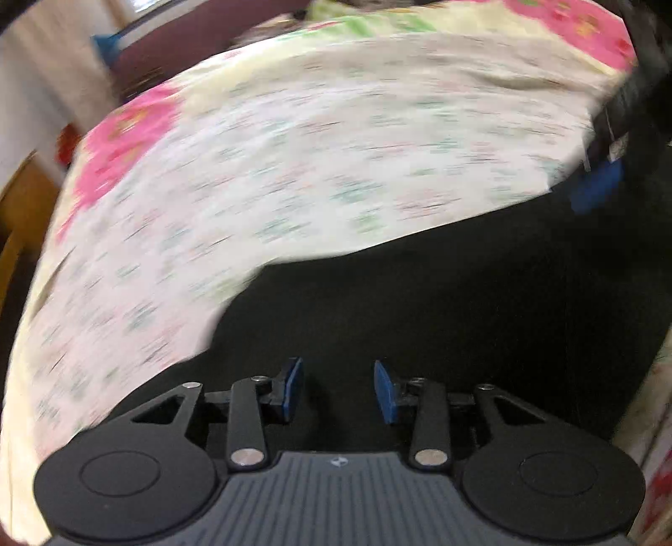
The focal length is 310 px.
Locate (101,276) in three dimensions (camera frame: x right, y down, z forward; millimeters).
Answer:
(-310, -16, 319)

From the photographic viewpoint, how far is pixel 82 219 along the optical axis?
0.429 meters

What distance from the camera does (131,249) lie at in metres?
0.327

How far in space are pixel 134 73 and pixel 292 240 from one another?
2.059m

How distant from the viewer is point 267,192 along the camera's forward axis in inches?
12.35

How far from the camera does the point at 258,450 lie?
0.062 m

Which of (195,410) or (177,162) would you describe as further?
(177,162)

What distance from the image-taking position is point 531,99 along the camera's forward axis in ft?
1.204

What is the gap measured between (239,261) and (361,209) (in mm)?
118

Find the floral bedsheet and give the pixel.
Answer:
(294,160)

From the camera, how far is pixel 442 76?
0.430 m

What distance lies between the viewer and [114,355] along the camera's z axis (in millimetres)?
245

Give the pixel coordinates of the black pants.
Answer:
(441,302)

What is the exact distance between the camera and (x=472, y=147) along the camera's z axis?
31.2 centimetres

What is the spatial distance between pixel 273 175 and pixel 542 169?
29.9 centimetres

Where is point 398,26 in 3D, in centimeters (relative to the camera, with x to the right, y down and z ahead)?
(14.4, -66.3, 58.1)

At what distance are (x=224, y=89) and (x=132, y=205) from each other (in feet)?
1.003

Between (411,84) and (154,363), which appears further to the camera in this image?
(411,84)
